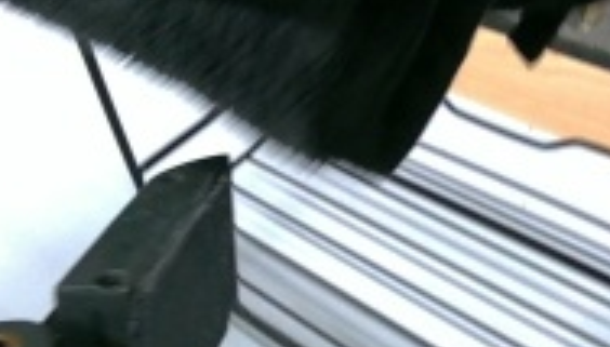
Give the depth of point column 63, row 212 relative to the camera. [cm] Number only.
37.5

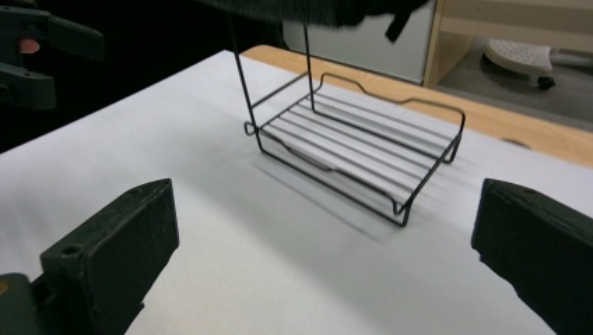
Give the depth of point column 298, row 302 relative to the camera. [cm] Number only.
24.2

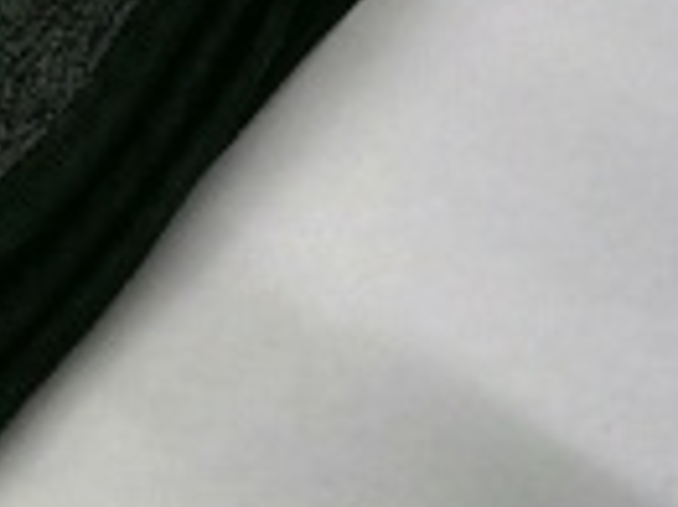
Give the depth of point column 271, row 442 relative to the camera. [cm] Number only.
14.7

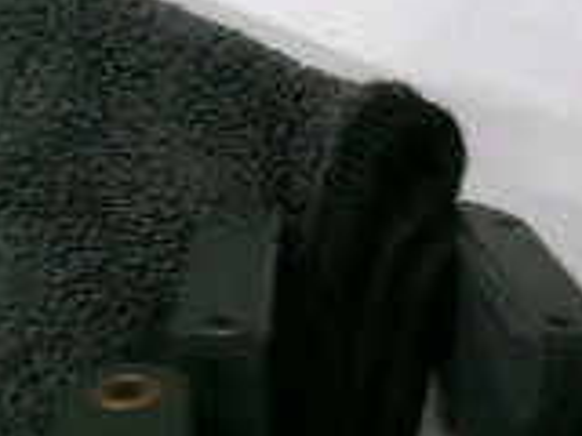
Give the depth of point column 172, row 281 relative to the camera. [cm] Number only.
9.7

